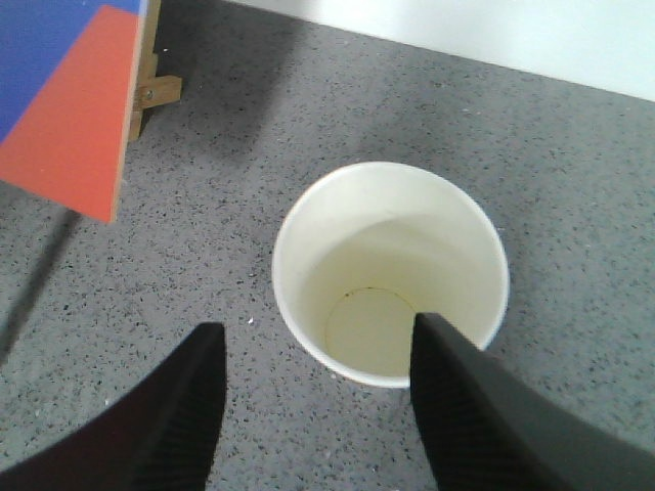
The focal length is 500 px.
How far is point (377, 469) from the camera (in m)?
0.28
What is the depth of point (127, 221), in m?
0.35
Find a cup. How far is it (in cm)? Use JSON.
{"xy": [383, 242], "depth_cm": 26.8}
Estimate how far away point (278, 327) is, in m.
0.32
